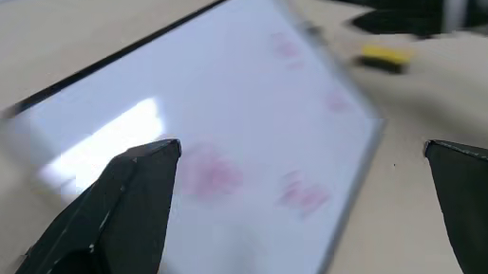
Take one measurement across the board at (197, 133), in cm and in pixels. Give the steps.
Real span ≈ 16.8 cm
Edges: (124, 51), (323, 272)
Apparent span = √((323 - 124)² + (272 - 51)²) = 297 px
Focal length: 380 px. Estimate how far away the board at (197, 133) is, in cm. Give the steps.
Distance from the camera = focal length · real span / apparent span = 380 · 16.8 / 297 = 21.5 cm
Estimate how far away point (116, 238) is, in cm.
6.5
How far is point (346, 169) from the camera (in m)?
0.28
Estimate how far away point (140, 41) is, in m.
0.21
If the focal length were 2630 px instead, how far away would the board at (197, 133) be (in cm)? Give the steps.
Distance from the camera = focal length · real span / apparent span = 2630 · 16.8 / 297 = 148.8 cm
